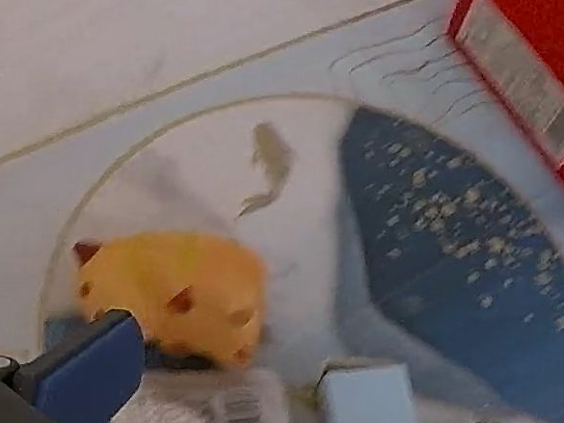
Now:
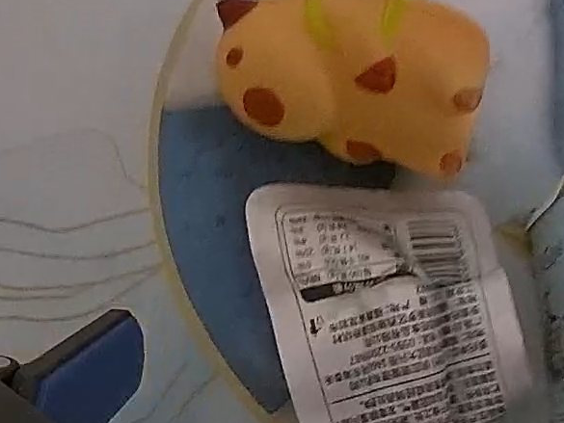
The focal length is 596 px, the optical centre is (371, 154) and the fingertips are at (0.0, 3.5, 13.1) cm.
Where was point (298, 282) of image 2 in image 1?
out of view
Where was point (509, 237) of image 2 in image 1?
[301, 399]
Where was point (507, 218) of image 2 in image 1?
[301, 385]
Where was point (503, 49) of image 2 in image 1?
[296, 255]
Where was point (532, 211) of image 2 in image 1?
[319, 375]
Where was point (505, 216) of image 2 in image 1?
[299, 384]
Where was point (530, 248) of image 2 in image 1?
[316, 407]
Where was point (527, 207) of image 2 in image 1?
[313, 378]
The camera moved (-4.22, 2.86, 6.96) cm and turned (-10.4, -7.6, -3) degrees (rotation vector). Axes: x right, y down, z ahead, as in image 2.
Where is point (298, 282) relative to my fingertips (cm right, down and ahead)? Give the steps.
Match in image 1: out of view, so can't triangulate
Depth by eye ~ 14.0 cm
Right of the camera = (x - centre x) * depth / focal length = (298 - 371) * 14.0 / 596 = -1.7 cm
Down from the camera = (y - centre y) * depth / focal length = (282 - 154) * 14.0 / 596 = 3.0 cm
From the fingertips = (right, down, depth) - fingertips = (-1.7, 3.0, 14.0) - (0.0, 3.5, 13.1) = (-1.7, -0.5, 0.9) cm
Is that point where the fingertips would close? maybe
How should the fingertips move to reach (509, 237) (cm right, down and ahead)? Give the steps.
Match in image 1: (301, 399)
Lens distortion: too large to triangulate
Depth by eye ~ 16.4 cm
Right of the camera = (x - centre x) * depth / focal length = (509 - 371) * 16.4 / 596 = 3.8 cm
Down from the camera = (y - centre y) * depth / focal length = (237 - 154) * 16.4 / 596 = 2.3 cm
From the fingertips = (right, down, depth) - fingertips = (3.8, 2.3, 16.4) - (0.0, 3.5, 13.1) = (3.8, -1.2, 3.3) cm
Is that point where the fingertips would close? no
